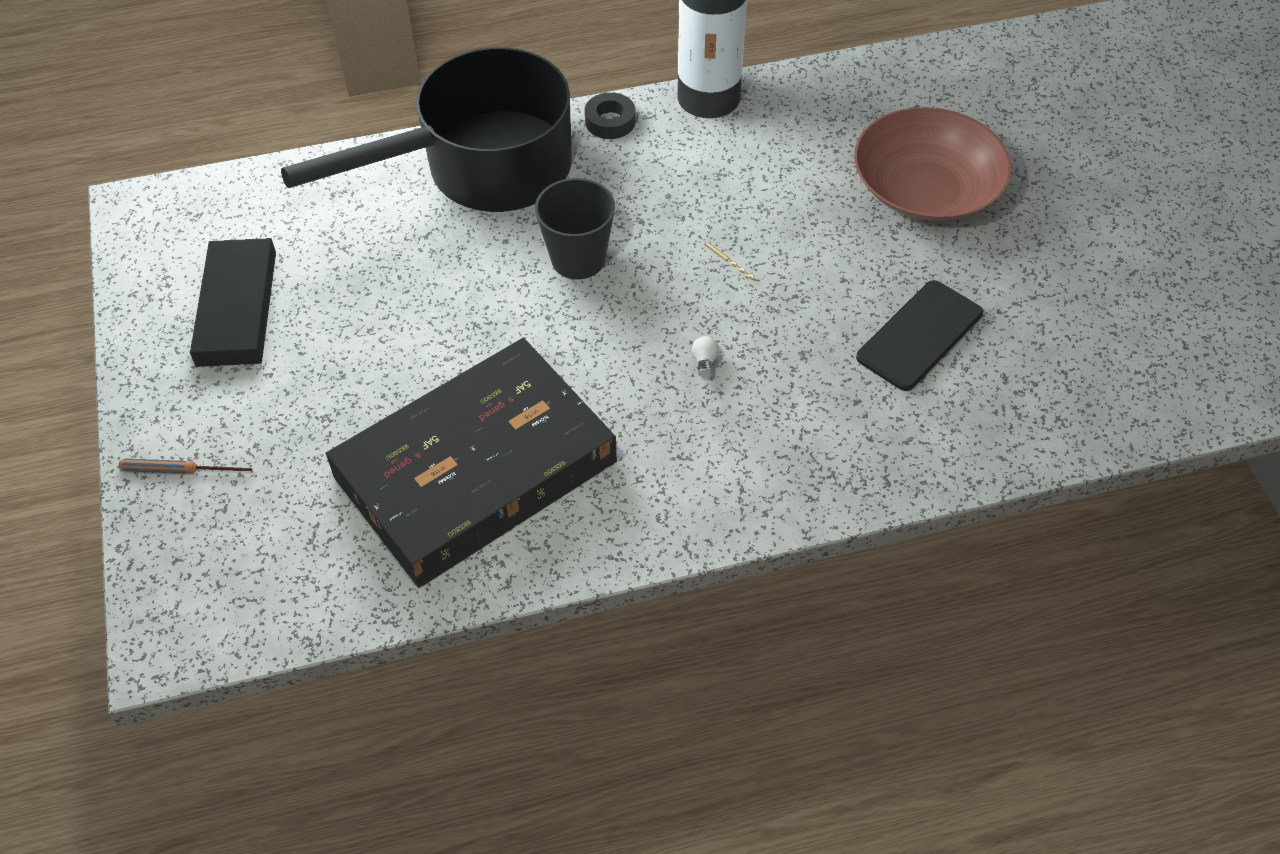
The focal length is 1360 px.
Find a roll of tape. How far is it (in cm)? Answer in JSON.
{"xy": [610, 106], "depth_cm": 162.3}
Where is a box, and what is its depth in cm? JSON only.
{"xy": [233, 303], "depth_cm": 143.0}
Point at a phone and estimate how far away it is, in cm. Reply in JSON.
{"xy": [919, 335], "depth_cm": 141.9}
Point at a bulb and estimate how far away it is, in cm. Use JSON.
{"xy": [705, 354], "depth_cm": 138.8}
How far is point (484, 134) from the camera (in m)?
1.605
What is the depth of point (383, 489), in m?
1.270
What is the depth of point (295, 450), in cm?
135.1
